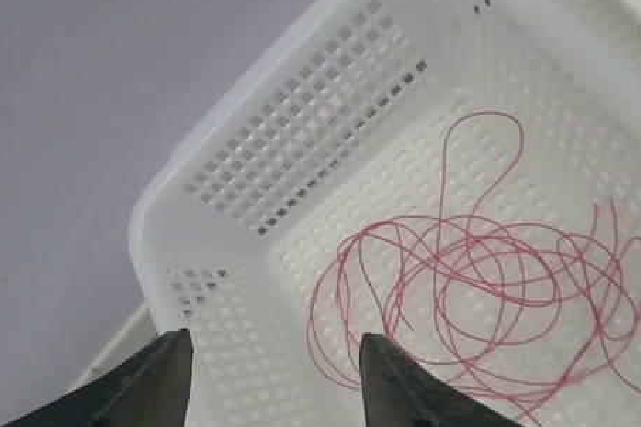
Would a move to the left bring the gripper in line with the white perforated plastic basket seen at <317, 147>? True or false?
Answer:
false
What depth would a depth sensor at the camera report for the white perforated plastic basket seen at <317, 147>?
Answer:
36.4 cm
